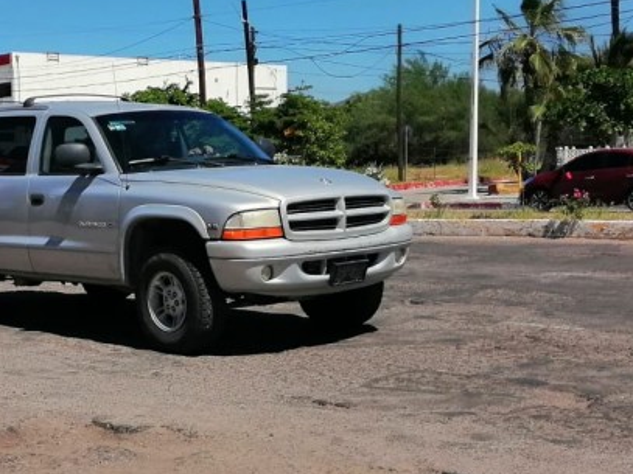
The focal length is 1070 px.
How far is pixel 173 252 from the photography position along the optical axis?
7.88 meters

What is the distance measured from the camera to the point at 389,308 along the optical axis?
33.2ft

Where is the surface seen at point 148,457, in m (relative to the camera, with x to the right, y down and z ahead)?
(-0.85, 1.12, 5.44)

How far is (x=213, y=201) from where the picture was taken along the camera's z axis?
7541mm

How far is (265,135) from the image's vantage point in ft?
110

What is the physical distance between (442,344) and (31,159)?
3.75 meters

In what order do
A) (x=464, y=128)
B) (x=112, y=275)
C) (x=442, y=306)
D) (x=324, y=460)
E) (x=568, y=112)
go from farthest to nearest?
(x=464, y=128) → (x=568, y=112) → (x=442, y=306) → (x=112, y=275) → (x=324, y=460)

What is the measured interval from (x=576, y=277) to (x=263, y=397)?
6.48m

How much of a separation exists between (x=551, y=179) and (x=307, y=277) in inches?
735

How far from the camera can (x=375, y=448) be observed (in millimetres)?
5502

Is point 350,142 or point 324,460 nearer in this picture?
point 324,460

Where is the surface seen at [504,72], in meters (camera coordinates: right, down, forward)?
(7.96, -6.97, 45.33)

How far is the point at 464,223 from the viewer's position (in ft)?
62.1

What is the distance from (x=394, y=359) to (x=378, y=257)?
0.85 metres

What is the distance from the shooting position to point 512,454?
5326 mm

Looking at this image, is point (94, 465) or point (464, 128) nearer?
point (94, 465)

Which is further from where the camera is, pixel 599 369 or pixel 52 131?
pixel 52 131

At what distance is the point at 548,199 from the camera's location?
25.0 meters

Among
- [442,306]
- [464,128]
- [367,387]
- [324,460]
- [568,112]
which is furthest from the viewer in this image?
[464,128]

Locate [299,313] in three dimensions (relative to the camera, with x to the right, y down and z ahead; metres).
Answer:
(-0.16, 0.70, 9.86)

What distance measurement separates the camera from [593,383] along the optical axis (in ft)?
22.4

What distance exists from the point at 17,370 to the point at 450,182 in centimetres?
4627

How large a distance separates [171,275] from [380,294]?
1.86 m
